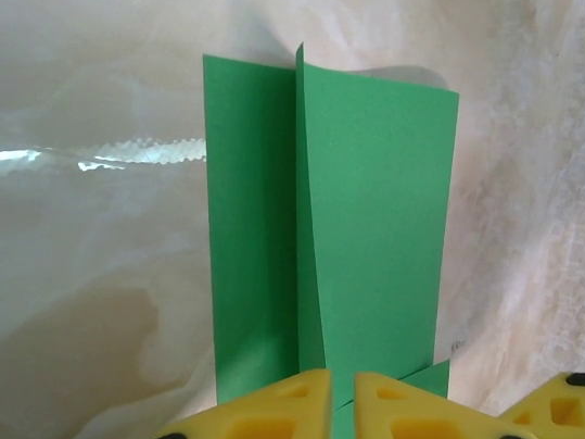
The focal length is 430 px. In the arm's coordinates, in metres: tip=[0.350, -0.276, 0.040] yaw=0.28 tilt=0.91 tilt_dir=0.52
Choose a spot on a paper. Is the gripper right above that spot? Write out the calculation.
Paper: pixel (374, 147)
Going straight down, the gripper lands at: (273, 356)
Gap right in the image ≈ 0.035 m
Gap up in the image ≈ 0.050 m
Image right, in the arm's axes = (cos(yaw), sin(yaw)) = (cos(0.28), sin(0.28)) = (0.961, 0.276)
Image up, in the arm's axes = (-sin(yaw), cos(yaw)) = (-0.276, 0.961)
Move = gap right × image right + gap up × image up = 0.035 × (0.961, 0.276) + 0.050 × (-0.276, 0.961) = (0.020, 0.058) m
Target = tip + move = (0.350, -0.276) + (0.020, 0.058) = (0.370, -0.218) m
Distance to move = √(0.020² + 0.058²) = 0.061 m
Lined up (within 0.02 m)? 0.061 ≥ 0.02, so no
